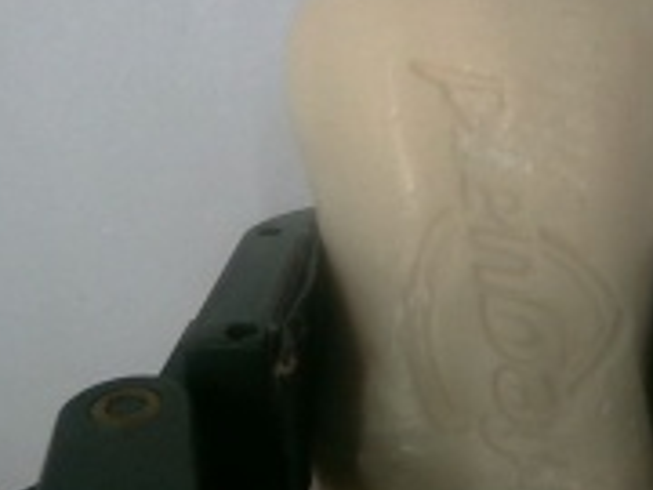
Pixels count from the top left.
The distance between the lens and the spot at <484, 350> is seventy millimetres.
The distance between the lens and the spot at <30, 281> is one hundred forty millimetres.
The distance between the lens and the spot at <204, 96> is one hundred twenty-nine millimetres.
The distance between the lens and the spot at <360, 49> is seventy-six millimetres.
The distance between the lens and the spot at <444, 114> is seventy-one millimetres.
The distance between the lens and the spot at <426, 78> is seventy-two millimetres.
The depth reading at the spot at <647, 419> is seventy-four millimetres.
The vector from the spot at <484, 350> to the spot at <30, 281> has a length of ninety-five millimetres.
